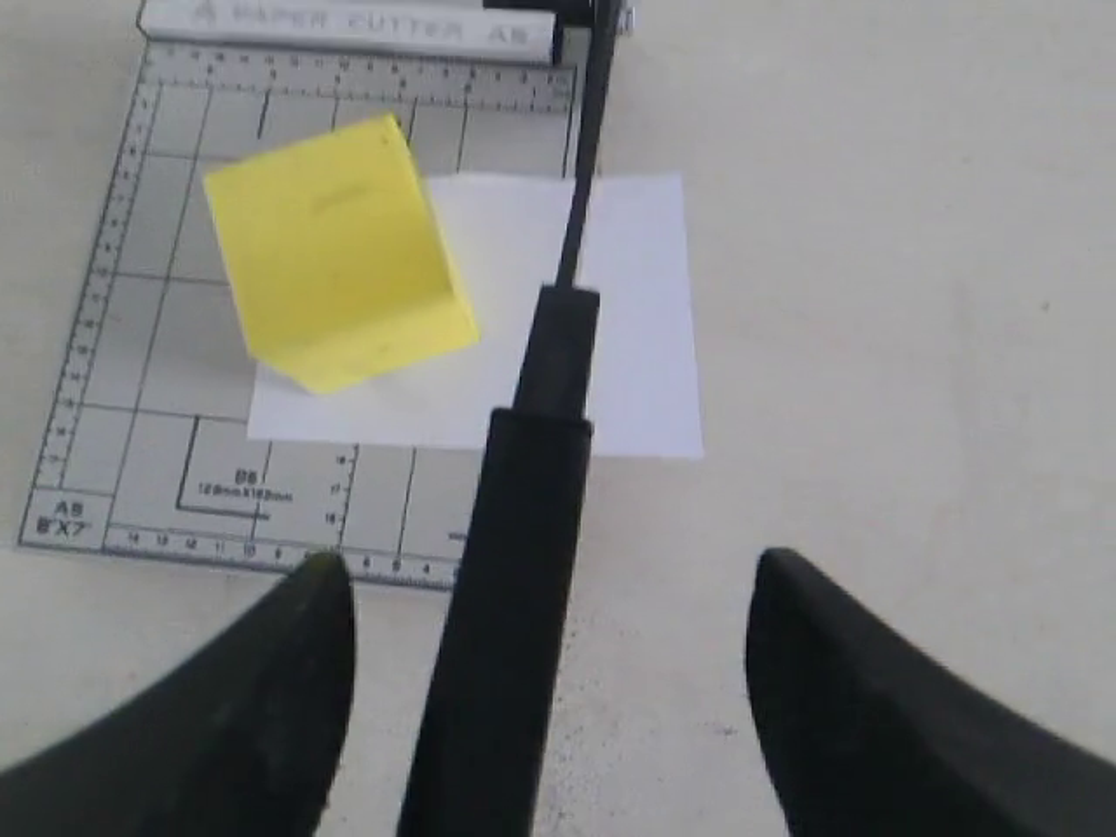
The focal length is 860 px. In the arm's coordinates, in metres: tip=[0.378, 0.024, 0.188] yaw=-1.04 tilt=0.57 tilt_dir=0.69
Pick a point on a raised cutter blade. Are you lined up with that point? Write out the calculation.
Raised cutter blade: pixel (525, 490)
Going straight down, the gripper lands at: (596, 584)
Error right in the image ≈ -0.006 m
Error up in the image ≈ 0.017 m
Image right, in the arm's axes = (cos(yaw), sin(yaw)) = (cos(-1.04), sin(-1.04)) = (0.506, -0.862)
Image up, in the arm's axes = (-sin(yaw), cos(yaw)) = (0.862, 0.506)
Move = error right * image right + error up * image up = -0.006 * (0.506, -0.862) + 0.017 * (0.862, 0.506) = (0.012, 0.014) m
Goal = tip + move = (0.378, 0.024) + (0.012, 0.014) = (0.390, 0.038) m
Distance to move = sqrt(0.012^2 + 0.014^2) = 0.018 m
Lined up (within 0.02 m)? 0.018 < 0.02, so yes
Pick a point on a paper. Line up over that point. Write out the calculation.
Paper: pixel (637, 333)
Going straight down, the gripper lands at: (596, 584)
Error right in the image ≈ 0.015 m
Error up in the image ≈ 0.095 m
Image right, in the arm's axes = (cos(yaw), sin(yaw)) = (cos(-1.04), sin(-1.04)) = (0.506, -0.862)
Image up, in the arm's axes = (-sin(yaw), cos(yaw)) = (0.862, 0.506)
Move = error right * image right + error up * image up = 0.015 * (0.506, -0.862) + 0.095 * (0.862, 0.506) = (0.089, 0.035) m
Goal = tip + move = (0.378, 0.024) + (0.089, 0.035) = (0.467, 0.059) m
Distance to move = sqrt(0.089^2 + 0.035^2) = 0.096 m
Lined up before moving (within 0.02 m)? 0.096 >= 0.02, so no
